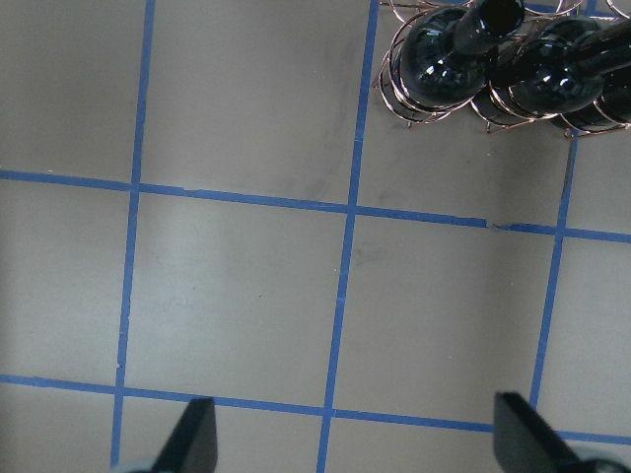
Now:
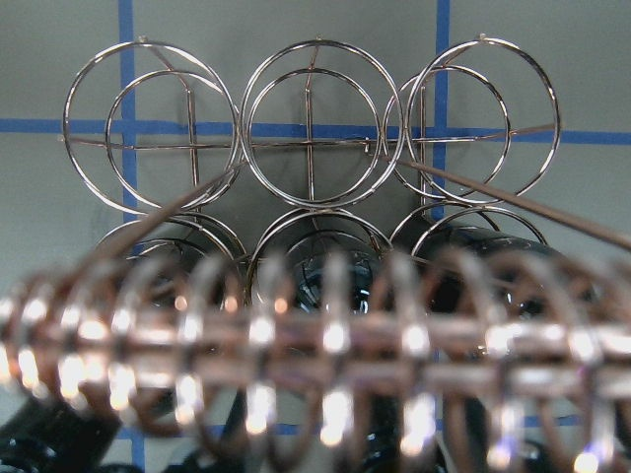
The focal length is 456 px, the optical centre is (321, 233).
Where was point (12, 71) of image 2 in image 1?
out of view
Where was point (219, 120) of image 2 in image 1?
out of view
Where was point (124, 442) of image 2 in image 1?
[342, 216]
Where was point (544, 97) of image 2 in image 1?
out of view
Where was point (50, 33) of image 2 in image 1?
out of view
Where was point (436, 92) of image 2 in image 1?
out of view
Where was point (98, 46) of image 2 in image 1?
out of view
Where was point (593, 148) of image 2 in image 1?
out of view
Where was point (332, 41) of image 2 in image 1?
out of view
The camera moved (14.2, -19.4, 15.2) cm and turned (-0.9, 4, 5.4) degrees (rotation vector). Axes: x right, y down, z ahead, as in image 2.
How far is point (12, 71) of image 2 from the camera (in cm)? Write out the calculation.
Match in image 1: out of view, so can't triangulate
Estimated depth ≈ 32.6 cm
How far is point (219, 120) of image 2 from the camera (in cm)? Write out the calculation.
Match in image 1: out of view, so can't triangulate
Estimated depth ≈ 33.9 cm
